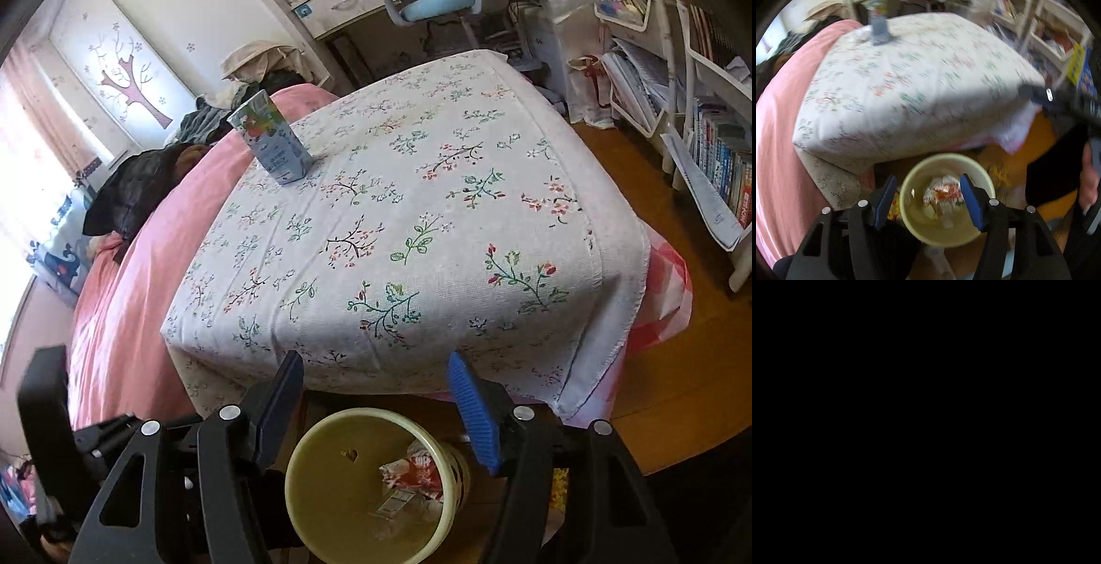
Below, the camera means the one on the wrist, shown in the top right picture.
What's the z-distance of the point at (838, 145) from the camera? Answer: approx. 5.5 in
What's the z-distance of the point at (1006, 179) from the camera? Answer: approx. 18.6 in
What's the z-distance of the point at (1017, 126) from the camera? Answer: approx. 10.5 in
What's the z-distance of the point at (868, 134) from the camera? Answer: approx. 5.7 in
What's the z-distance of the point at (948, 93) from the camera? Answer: approx. 5.7 in
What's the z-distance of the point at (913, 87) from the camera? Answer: approx. 5.8 in
